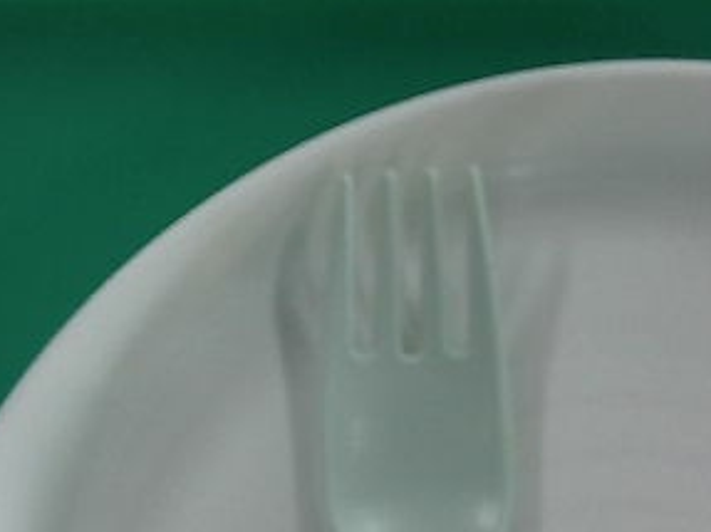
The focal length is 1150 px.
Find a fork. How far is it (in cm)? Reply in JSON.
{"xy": [419, 451], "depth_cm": 14.4}
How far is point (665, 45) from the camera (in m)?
0.157
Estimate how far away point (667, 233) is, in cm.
14.7
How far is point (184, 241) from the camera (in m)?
0.138
